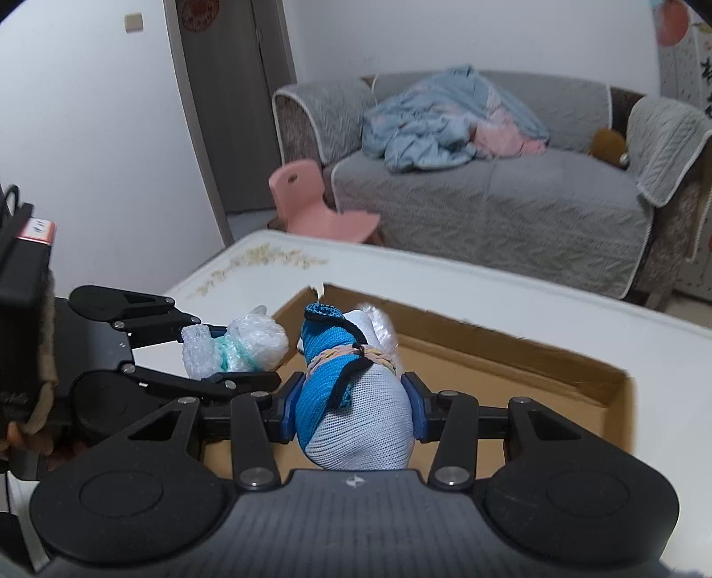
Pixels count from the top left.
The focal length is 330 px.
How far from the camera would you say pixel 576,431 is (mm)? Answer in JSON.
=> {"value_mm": 65}
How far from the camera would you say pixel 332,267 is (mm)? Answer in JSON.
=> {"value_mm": 467}
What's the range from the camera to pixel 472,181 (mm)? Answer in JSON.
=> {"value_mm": 970}
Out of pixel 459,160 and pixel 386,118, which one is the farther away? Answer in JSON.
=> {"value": "pixel 386,118"}
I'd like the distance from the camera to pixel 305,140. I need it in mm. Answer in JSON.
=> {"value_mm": 1184}
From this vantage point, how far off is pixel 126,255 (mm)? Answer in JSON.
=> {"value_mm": 1076}
